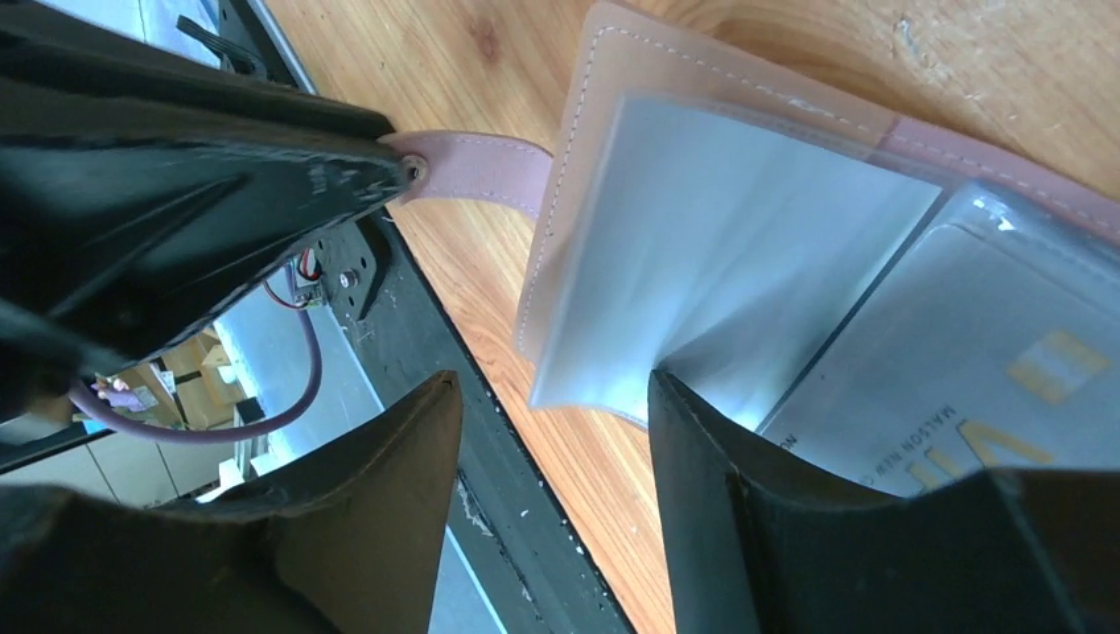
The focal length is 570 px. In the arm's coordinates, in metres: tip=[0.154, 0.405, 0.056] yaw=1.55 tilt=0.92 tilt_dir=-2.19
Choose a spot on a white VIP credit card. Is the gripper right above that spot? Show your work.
White VIP credit card: pixel (958, 383)
Where the gripper would land: (542, 377)
Gap right in the image ≈ 0.085 m
Gap up in the image ≈ 0.023 m
Image right, in the arm's axes = (cos(yaw), sin(yaw)) = (cos(1.55), sin(1.55)) = (0.021, 1.000)
Image up, in the arm's axes = (-sin(yaw), cos(yaw)) = (-1.000, 0.021)
Move = gap right × image right + gap up × image up = 0.085 × (0.021, 1.000) + 0.023 × (-1.000, 0.021) = (-0.021, 0.085) m
Target = tip + move = (0.154, 0.405) + (-0.021, 0.085) = (0.133, 0.490) m
Distance to move = √((-0.021)² + 0.085²) = 0.088 m
Lined up (within 0.02 m)? 0.088 ≥ 0.02, so no
